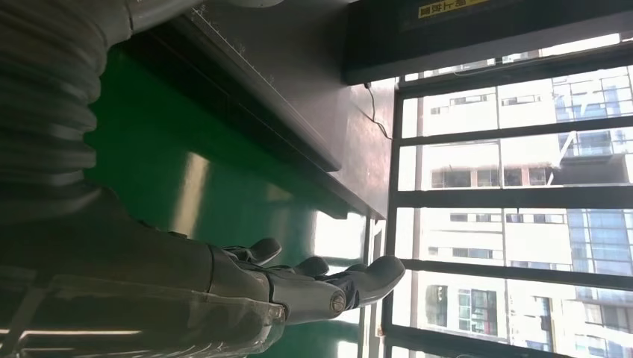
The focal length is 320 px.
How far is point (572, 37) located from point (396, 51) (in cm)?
20.3

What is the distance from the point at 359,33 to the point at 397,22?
6.0 centimetres

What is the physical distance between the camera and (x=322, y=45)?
44.2cm

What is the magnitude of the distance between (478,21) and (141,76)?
0.404 metres

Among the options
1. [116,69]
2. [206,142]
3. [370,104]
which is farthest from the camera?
[370,104]

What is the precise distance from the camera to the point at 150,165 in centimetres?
31.4

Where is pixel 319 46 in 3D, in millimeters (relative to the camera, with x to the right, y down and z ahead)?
(6, -185, 433)

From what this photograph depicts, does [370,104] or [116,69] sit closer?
[116,69]

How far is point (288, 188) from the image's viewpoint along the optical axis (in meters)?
0.527

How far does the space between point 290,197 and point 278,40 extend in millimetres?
255

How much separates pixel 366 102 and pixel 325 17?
26.0 cm

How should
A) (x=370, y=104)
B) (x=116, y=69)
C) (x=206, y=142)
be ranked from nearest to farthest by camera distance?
(x=116, y=69), (x=206, y=142), (x=370, y=104)

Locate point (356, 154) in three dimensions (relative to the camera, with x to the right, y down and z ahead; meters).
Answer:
(0.081, -0.058, 0.632)

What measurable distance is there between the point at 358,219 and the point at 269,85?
511mm

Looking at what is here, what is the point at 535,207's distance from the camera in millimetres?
2803

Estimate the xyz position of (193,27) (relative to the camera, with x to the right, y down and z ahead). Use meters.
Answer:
(-0.096, -0.123, 0.252)

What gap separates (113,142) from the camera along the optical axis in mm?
282

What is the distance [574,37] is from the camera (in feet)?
1.208

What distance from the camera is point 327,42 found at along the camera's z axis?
0.454 m

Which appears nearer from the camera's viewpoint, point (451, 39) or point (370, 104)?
point (451, 39)

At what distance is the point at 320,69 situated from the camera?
43.5cm

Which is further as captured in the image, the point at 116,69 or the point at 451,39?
the point at 451,39

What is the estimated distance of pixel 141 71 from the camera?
0.301 metres
